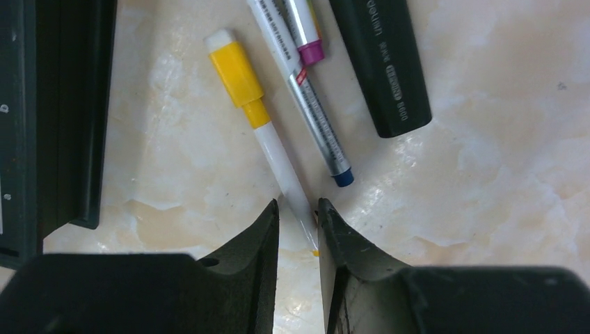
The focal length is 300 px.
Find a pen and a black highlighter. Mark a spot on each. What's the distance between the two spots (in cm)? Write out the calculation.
Pen: pixel (228, 57), depth ≈ 11.9 cm
Black highlighter: pixel (373, 21), depth ≈ 11.0 cm
Offset across the image ≈ 5.6 cm
Depth offset = 11.9 − 11.0 = 0.9 cm
Total distance = √(offset across the image² + depth offset²) = √(5.6² + 0.9²) = 5.7 cm
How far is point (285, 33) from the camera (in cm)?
11.8
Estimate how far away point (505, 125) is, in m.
0.135
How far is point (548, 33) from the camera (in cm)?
12.2
